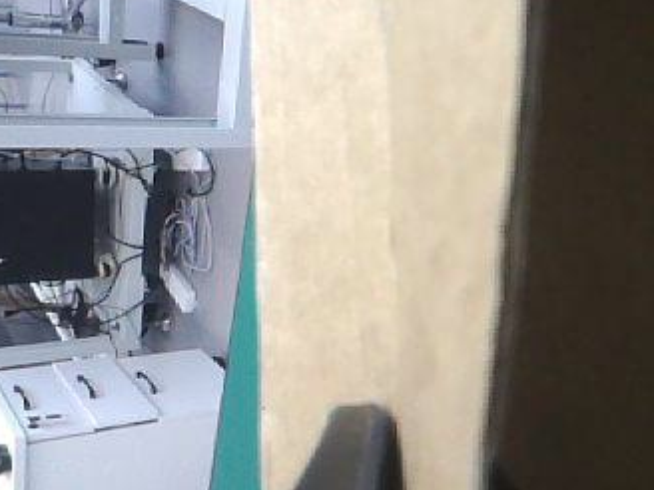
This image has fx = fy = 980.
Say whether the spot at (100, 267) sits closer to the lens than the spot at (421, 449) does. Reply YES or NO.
NO
